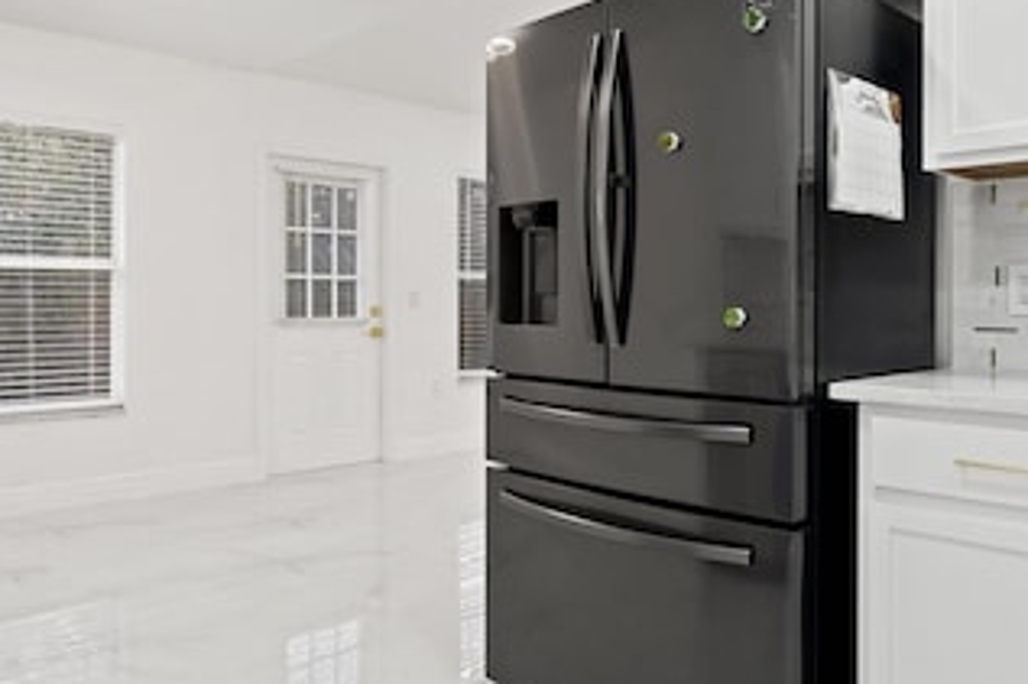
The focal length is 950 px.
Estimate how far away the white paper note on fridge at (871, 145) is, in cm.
200.4
